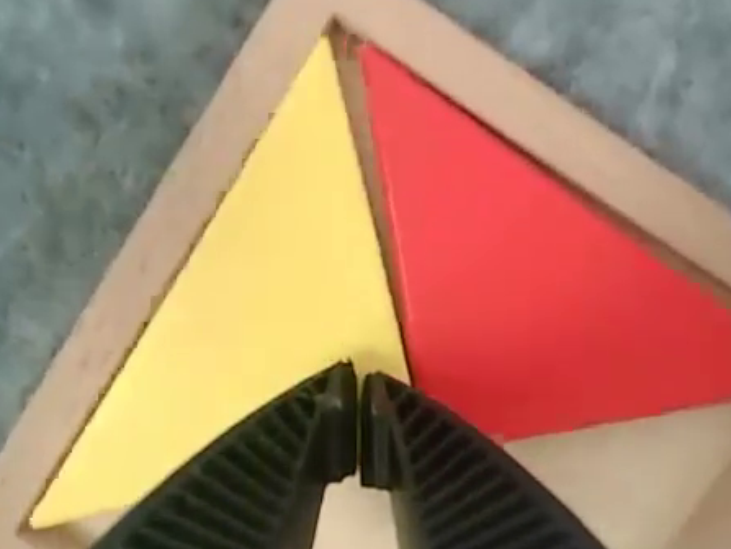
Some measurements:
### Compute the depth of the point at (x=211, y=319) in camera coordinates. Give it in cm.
13.5 centimeters

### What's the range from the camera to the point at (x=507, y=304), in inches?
5.1 inches

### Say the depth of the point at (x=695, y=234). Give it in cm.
12.5 centimeters

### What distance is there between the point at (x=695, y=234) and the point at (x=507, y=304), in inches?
1.3 inches

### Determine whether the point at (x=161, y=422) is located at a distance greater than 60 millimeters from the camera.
yes

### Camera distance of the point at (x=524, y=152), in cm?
12.7 centimeters

